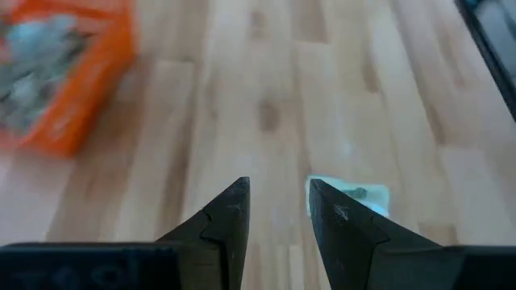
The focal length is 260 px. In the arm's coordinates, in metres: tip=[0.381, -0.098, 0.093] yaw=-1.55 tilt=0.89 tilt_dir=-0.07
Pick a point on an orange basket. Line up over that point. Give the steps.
Orange basket: pixel (58, 133)
Spot straight below the gripper: (261, 239)
Error right in the picture ≈ -0.140 m
Error up in the picture ≈ 0.058 m
Picture right, in the arm's axes = (cos(yaw), sin(yaw)) = (cos(-1.55), sin(-1.55)) = (0.021, -1.000)
Picture up, in the arm's axes = (-sin(yaw), cos(yaw)) = (1.000, 0.021)
Move = error right · picture right + error up · picture up = -0.140 · (0.021, -1.000) + 0.058 · (1.000, 0.021) = (0.055, 0.141) m
New position = tip + move = (0.381, -0.098) + (0.055, 0.141) = (0.436, 0.043) m
Length of the move = √(0.055² + 0.141²) = 0.151 m
Lined up before moving (within 0.02 m)? 0.151 ≥ 0.02, so no
